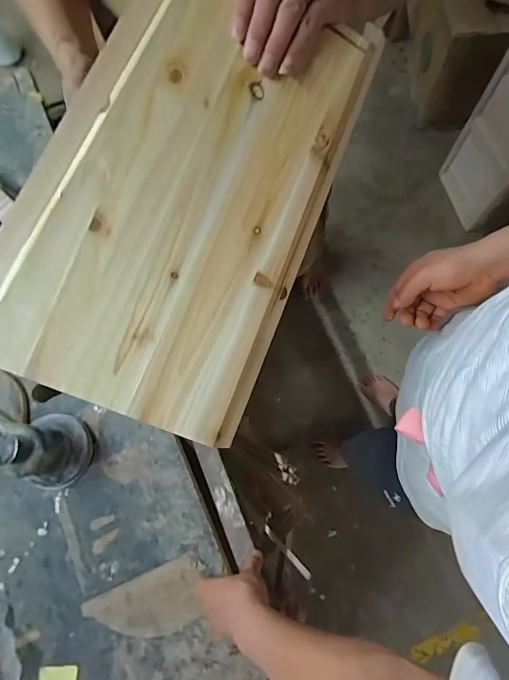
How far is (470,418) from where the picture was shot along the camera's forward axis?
288 mm

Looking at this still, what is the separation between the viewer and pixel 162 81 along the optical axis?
358mm

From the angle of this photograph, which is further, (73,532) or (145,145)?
(73,532)

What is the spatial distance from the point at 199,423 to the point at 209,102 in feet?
0.98

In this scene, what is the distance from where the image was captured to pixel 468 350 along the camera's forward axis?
32.4 cm

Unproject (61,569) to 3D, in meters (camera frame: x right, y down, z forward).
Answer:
(-0.295, 0.361, 0.628)

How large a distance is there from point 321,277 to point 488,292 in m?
1.07

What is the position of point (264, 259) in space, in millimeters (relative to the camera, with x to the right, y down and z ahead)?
(13, -78, 375)

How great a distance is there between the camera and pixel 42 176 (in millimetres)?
394

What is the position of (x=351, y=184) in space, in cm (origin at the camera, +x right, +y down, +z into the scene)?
(43.9, -67.7, 164.6)

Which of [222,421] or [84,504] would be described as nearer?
[222,421]

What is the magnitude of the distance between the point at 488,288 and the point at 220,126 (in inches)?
13.88

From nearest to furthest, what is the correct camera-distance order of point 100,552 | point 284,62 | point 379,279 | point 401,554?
point 284,62 < point 100,552 < point 401,554 < point 379,279

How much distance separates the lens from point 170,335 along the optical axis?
1.222 ft

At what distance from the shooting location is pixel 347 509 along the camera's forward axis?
133.5 centimetres

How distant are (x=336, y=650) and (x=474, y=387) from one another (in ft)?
0.87

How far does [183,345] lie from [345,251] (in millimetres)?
1272

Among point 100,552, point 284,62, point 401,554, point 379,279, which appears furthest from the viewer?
point 379,279

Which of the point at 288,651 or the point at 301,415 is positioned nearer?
the point at 288,651

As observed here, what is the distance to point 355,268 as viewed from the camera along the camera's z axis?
1.51 m

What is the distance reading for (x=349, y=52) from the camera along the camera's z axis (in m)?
0.37

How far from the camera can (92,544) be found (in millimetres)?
633

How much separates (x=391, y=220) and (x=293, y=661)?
1631 millimetres
